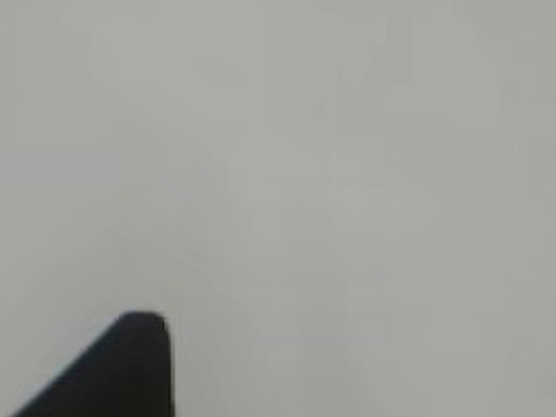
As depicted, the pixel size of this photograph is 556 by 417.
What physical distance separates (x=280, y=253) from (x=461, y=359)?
7.6 cm

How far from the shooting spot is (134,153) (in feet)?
1.341

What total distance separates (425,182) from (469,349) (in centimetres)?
7.3

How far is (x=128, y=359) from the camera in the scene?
10.9 centimetres

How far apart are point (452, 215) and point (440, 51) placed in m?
0.090

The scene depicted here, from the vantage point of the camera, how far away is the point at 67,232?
1.266 feet

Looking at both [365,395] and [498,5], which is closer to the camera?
[365,395]

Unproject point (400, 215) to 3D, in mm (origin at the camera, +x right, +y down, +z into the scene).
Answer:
(45, 3, 375)

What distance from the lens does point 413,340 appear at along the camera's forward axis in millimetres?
341

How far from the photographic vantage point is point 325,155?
1.304ft

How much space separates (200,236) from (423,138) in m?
0.094

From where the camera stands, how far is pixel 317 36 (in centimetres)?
44.2

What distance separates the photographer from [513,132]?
0.394 metres

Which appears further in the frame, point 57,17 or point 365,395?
point 57,17

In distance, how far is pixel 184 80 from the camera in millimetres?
432

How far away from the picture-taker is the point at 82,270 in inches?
14.73

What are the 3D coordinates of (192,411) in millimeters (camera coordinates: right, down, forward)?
(-26, 62, 336)

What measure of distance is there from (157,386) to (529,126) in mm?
305

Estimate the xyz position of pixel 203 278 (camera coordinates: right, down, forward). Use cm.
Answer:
(-2.6, 2.4, 36.7)

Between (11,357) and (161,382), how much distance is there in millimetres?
249
